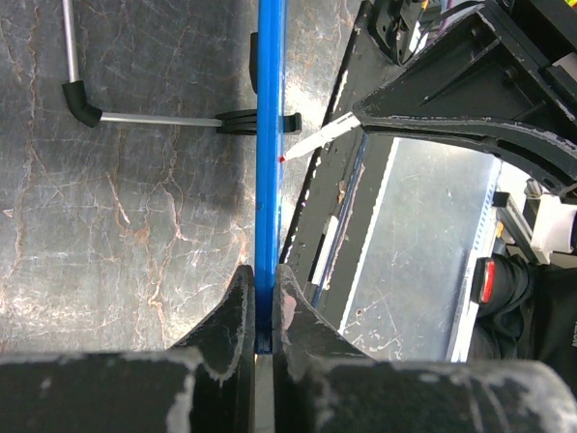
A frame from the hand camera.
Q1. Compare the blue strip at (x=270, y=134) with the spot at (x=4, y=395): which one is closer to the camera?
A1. The spot at (x=4, y=395).

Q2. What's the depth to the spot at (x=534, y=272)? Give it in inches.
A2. About 41.6 inches.

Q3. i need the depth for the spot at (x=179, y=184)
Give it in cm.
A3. About 27.9 centimeters.

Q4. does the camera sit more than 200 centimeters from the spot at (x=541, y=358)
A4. No.

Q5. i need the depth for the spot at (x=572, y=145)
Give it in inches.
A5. About 7.6 inches.

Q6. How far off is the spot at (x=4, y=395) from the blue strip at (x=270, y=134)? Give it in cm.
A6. About 8.8 centimeters.

